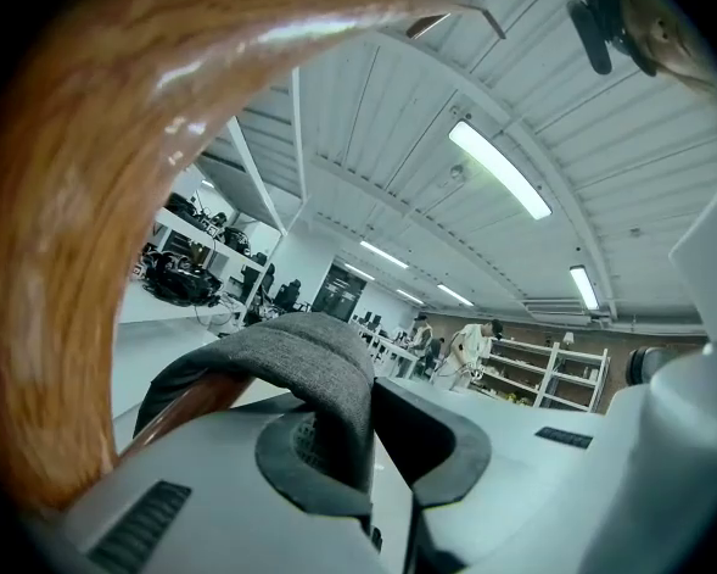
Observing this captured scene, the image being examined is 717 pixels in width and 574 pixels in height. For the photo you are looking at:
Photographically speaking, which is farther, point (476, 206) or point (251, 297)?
point (476, 206)

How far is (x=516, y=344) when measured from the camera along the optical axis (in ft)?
10.533

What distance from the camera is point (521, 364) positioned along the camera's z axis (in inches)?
114.52

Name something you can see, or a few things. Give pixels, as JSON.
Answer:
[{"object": "peg", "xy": [183, 414]}]

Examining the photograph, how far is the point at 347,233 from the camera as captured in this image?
14.628 ft

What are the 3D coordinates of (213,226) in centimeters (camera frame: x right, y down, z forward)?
(-76.7, -32.2, 81.0)

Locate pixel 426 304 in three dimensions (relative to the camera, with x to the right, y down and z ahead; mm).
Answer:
(1915, 480, 4953)

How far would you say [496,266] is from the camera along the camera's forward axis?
292.5 centimetres

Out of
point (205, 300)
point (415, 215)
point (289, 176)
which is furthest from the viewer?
point (415, 215)

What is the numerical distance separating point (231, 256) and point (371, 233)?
3.410m

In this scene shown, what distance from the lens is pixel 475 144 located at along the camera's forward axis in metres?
1.048

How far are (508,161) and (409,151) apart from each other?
3.642 feet

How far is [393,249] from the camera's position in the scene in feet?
14.310

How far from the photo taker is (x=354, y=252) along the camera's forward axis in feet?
16.070

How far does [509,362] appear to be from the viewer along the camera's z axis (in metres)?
3.233

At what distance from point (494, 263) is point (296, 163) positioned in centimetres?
345.1

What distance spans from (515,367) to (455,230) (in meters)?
3.416

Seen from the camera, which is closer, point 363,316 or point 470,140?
point 470,140
